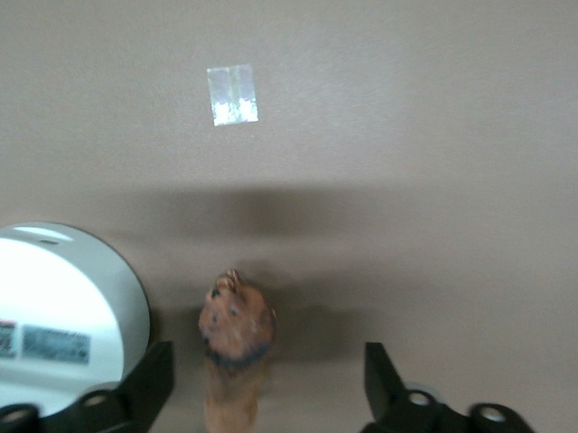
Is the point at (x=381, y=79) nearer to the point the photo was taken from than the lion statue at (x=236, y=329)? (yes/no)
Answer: no
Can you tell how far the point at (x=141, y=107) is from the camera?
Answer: around 18.6 centimeters
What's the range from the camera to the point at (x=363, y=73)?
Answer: around 18.9 centimeters
